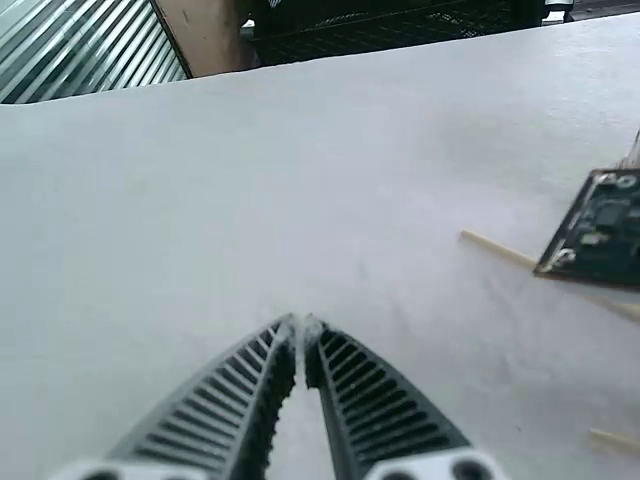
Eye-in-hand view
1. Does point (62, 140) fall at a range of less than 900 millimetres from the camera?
yes
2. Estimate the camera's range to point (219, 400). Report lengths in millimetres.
101 millimetres or so.
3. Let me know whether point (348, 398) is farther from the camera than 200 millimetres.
no
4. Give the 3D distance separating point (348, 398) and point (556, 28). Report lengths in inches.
About 13.6 inches apart.
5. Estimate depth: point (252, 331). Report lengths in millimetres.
Somewhere near 228 millimetres.
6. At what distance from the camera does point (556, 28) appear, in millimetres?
I'd estimate 335 millimetres.
